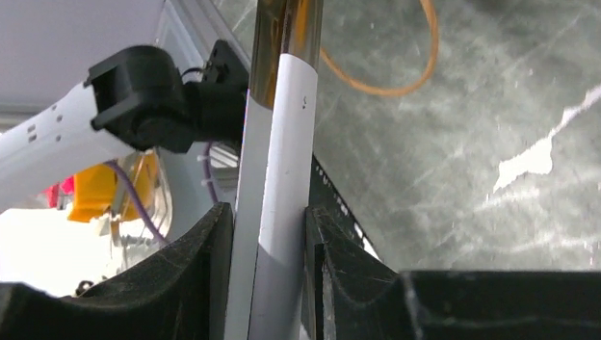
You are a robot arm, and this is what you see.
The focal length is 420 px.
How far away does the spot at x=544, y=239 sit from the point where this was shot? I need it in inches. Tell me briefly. Roughly 9.0 inches from the viewpoint.
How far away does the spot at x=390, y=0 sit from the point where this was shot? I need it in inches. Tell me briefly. Roughly 11.9 inches from the viewpoint.
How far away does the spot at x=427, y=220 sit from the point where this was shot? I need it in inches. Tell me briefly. Roughly 11.2 inches from the viewpoint.
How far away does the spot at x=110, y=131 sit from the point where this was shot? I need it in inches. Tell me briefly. Roughly 13.8 inches from the viewpoint.
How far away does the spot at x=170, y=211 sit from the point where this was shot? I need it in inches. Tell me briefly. Roughly 23.8 inches from the viewpoint.
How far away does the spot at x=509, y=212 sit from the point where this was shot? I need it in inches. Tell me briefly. Roughly 9.6 inches from the viewpoint.
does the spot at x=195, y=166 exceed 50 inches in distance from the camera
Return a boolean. False
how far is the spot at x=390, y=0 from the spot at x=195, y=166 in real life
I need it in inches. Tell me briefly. 13.3 inches or so.
